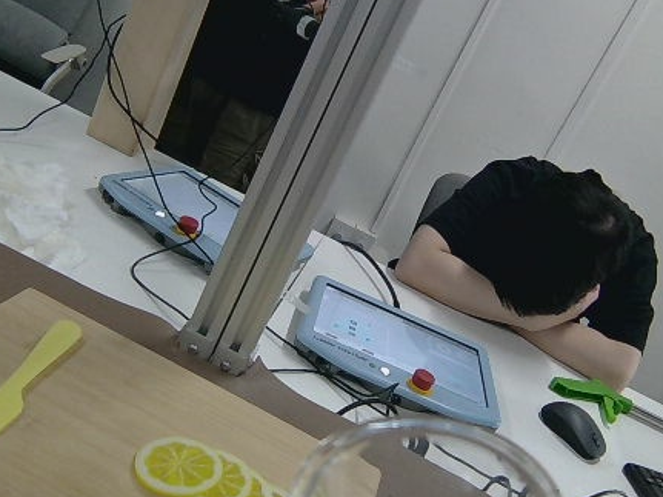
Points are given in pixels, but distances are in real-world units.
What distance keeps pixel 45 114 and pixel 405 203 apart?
148.2 centimetres

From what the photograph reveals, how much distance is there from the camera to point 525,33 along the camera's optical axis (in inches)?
90.27

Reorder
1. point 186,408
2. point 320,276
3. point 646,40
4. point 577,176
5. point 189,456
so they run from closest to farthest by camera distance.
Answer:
point 189,456, point 186,408, point 320,276, point 577,176, point 646,40

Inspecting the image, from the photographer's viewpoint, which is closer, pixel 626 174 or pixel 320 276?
pixel 320 276

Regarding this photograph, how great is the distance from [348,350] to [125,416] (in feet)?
1.490

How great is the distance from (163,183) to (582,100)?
5.382 ft

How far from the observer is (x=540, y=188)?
1.248m

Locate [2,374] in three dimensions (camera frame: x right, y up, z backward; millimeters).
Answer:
(-231, -88, -509)

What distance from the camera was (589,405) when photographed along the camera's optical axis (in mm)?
1180

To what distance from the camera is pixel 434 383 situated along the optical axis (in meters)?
0.962

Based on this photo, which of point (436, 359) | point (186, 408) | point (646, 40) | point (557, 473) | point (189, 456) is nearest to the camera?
point (189, 456)

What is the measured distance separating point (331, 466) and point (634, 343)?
1286 millimetres

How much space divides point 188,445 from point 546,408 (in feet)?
2.302

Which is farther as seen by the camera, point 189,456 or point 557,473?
point 557,473

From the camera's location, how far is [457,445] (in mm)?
148

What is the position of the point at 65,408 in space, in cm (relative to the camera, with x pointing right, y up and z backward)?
(-18.6, -11.2, -50.7)

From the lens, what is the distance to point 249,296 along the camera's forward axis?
0.616 metres

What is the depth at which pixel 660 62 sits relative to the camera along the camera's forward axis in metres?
2.250

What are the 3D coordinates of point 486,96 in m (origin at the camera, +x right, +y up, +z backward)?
(0.526, 0.515, -2.377)

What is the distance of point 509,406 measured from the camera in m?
1.054

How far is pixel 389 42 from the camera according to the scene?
1.741 ft

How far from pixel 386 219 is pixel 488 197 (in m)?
1.249

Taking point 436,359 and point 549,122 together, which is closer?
point 436,359
